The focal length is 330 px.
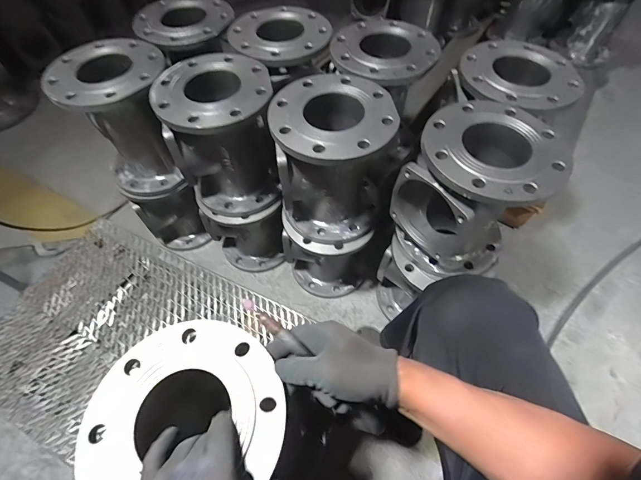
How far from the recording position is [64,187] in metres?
1.096

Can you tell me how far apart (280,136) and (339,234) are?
25.0 cm

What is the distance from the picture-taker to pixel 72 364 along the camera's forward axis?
2.045ft

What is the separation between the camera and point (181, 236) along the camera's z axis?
3.233 ft

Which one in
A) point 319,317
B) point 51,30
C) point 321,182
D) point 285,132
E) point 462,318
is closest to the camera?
point 462,318

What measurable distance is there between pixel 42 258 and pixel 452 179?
1.126 meters

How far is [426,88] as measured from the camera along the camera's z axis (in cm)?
127.6

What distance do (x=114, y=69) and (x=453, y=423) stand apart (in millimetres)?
780

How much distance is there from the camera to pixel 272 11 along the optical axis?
2.382 ft

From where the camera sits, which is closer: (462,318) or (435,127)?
(462,318)

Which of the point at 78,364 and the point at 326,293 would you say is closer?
the point at 78,364

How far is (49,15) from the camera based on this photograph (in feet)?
4.793

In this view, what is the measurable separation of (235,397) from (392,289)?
60.1cm

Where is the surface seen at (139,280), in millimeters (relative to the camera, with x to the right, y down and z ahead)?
(-398, 90, 722)

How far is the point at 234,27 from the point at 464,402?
2.595 ft

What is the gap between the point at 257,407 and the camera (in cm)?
35.7

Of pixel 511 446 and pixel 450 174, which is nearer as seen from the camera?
pixel 511 446

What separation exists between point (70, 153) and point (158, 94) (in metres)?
0.840

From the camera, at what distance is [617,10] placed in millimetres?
1140

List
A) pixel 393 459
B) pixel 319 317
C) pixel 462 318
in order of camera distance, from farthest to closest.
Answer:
pixel 319 317, pixel 393 459, pixel 462 318

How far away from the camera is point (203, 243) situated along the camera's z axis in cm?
99.0

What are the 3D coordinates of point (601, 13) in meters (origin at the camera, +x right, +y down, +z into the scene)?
(0.992, -0.801, 1.165)

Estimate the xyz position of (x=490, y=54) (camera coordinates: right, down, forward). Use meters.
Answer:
(0.332, -0.363, 0.645)
